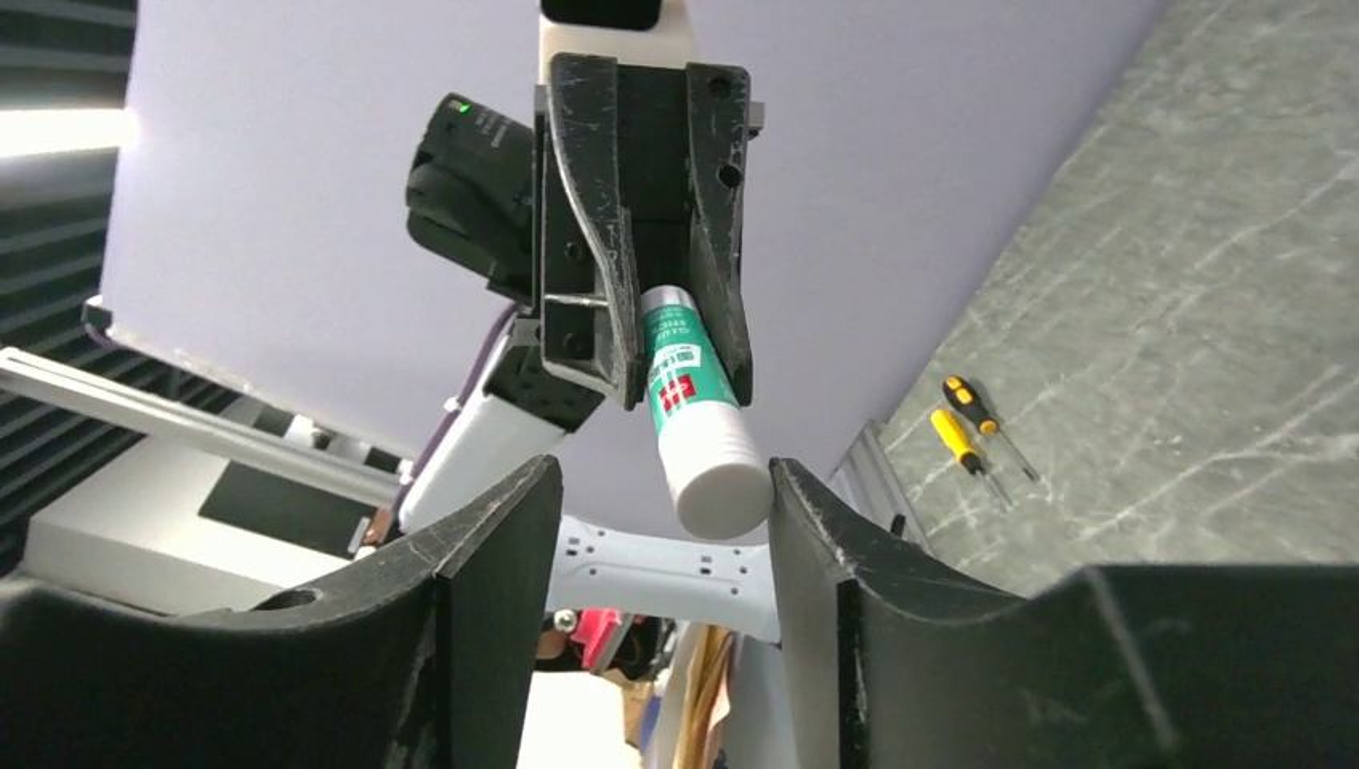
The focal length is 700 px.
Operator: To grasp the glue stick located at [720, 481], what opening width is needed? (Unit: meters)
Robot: 0.018 m.
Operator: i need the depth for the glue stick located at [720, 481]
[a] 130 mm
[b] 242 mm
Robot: [a]
